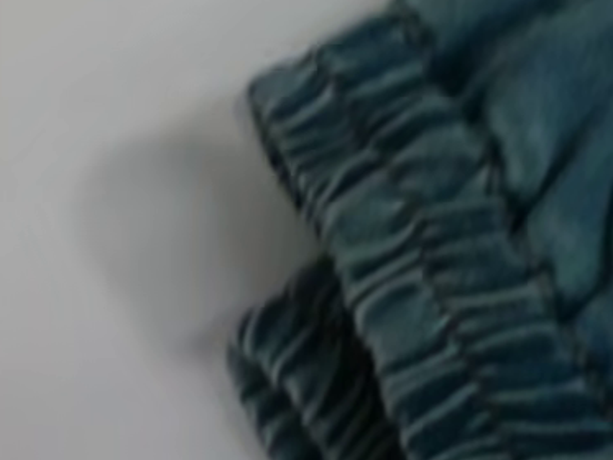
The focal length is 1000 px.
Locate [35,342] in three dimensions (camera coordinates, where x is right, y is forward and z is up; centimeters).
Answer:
(-6.3, 23.5, -2.6)

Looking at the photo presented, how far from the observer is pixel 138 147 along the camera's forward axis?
0.828 ft

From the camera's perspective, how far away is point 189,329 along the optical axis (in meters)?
0.237

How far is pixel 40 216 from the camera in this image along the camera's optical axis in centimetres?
24.5

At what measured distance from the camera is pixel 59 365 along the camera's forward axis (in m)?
0.233

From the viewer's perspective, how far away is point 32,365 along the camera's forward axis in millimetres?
233

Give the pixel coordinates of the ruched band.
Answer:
(449, 324)

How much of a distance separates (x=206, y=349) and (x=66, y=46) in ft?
0.294

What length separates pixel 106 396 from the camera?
0.231 meters

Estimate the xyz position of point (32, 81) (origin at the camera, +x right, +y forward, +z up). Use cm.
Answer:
(-7.1, 25.8, 3.9)

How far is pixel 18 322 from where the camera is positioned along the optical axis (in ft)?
0.776

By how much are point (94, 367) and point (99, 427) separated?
0.014m

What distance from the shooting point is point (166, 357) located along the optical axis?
0.770 ft

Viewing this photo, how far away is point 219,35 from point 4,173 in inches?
2.60
